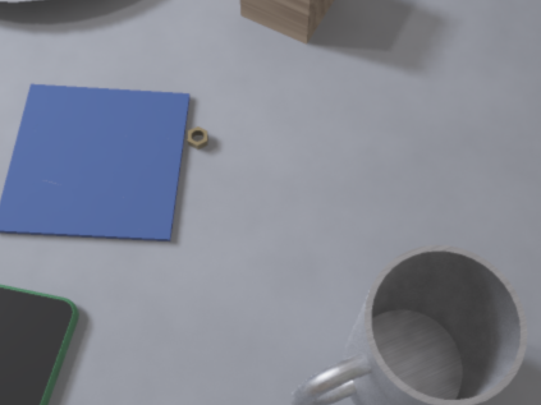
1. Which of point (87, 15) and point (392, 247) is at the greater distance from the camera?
Point (87, 15).
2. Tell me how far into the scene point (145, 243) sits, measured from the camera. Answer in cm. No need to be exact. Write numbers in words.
Forty-three centimetres.
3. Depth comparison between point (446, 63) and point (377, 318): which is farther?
Point (446, 63).
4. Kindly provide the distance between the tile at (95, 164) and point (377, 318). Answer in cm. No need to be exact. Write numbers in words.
Twenty-one centimetres.
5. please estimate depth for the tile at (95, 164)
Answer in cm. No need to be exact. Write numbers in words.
Forty-five centimetres.
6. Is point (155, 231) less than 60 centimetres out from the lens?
Yes.
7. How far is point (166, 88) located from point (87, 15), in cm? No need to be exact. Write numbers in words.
Nine centimetres.
